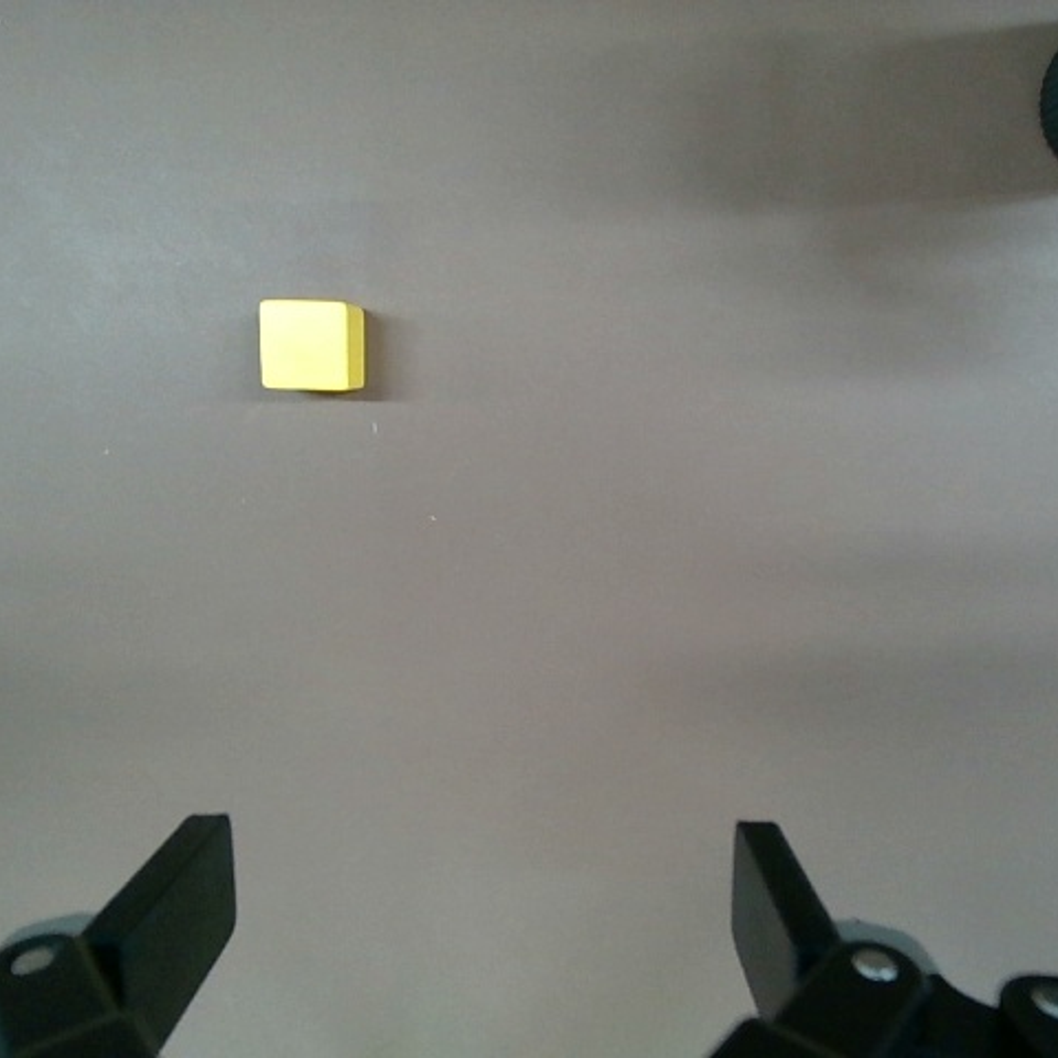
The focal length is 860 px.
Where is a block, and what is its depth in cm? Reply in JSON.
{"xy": [309, 340], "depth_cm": 47.3}
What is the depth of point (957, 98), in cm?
50.2
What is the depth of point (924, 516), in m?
0.550
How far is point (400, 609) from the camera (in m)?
0.562
